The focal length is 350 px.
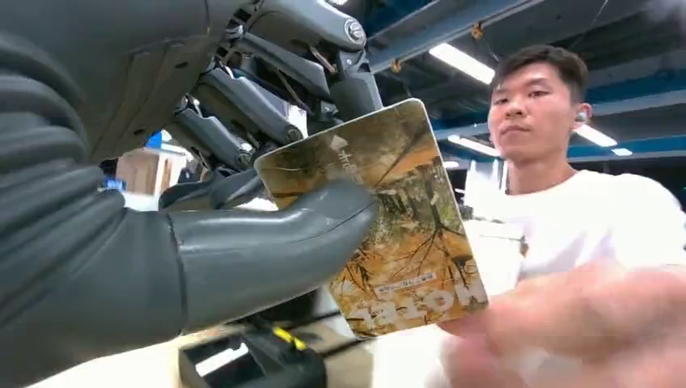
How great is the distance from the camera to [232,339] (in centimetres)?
48.1

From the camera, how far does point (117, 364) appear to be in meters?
0.476

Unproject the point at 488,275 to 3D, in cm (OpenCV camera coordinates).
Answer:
(16.6, 9.1, 39.8)

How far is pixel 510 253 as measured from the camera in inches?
16.64

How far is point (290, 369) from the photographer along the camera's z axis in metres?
0.395

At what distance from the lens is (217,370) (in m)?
0.402

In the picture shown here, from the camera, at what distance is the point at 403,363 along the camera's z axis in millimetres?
325

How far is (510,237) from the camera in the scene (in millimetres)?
421

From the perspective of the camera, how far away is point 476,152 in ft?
15.374

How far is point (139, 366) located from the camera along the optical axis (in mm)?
478
